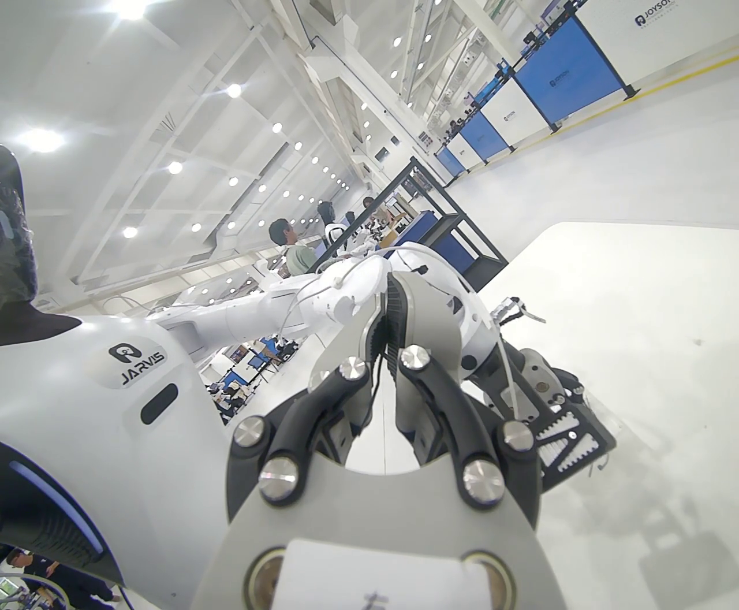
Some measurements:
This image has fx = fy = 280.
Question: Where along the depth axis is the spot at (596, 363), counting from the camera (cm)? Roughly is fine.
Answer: 38 cm

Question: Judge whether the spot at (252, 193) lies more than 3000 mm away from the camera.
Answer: Yep

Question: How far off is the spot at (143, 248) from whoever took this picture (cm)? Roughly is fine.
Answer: 446 cm

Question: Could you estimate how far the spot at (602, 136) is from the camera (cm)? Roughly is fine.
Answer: 261 cm

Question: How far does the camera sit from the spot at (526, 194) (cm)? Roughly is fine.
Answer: 301 cm

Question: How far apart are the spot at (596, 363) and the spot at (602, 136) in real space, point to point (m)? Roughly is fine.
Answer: 3.41 m

